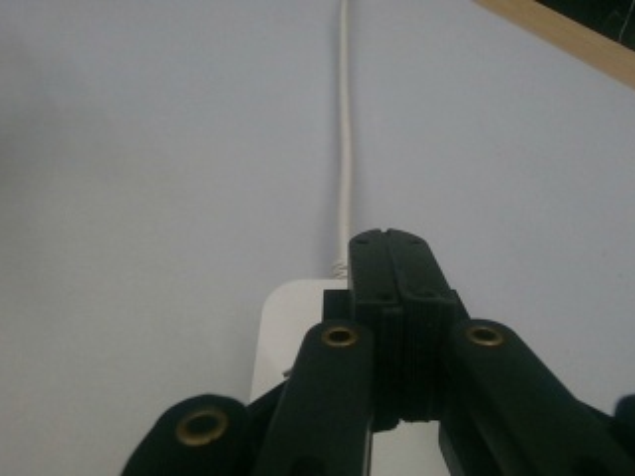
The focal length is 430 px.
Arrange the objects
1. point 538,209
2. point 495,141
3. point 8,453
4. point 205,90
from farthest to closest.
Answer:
point 205,90, point 495,141, point 538,209, point 8,453

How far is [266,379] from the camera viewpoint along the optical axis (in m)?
0.15

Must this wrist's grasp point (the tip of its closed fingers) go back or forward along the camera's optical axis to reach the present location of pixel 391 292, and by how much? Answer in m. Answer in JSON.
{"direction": "back", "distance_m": 0.034}

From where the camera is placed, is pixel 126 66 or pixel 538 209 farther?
pixel 126 66

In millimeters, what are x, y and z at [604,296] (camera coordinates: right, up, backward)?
(145, -30, -210)

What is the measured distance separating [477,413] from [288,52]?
0.34m

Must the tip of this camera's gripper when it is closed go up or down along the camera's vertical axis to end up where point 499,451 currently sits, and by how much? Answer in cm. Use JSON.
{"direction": "down", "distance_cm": 2.0}

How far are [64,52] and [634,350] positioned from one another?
42.6 cm

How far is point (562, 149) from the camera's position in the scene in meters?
0.28

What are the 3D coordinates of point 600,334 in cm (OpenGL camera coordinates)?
(13.4, -4.6, -19.8)

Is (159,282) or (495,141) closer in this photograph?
(159,282)

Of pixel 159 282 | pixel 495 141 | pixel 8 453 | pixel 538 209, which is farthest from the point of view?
pixel 495 141

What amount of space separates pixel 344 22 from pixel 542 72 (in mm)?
172

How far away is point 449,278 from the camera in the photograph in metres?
0.22

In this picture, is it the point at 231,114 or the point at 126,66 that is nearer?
the point at 231,114

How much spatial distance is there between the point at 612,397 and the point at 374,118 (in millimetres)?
213

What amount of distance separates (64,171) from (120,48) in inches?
5.64

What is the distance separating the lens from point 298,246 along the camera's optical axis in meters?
0.23

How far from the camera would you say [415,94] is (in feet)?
1.04

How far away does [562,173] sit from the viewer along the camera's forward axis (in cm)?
26.6

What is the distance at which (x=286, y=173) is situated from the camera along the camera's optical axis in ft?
0.86

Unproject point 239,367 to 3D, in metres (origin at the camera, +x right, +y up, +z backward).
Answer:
(-0.034, -0.056, -0.188)

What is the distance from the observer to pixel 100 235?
0.23m

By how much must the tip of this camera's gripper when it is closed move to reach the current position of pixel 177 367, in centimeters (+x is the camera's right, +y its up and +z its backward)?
(-7.4, -5.0, -7.6)

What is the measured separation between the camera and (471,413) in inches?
2.42

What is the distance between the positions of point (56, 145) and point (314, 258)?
184 mm

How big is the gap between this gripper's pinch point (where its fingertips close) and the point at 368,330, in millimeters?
41
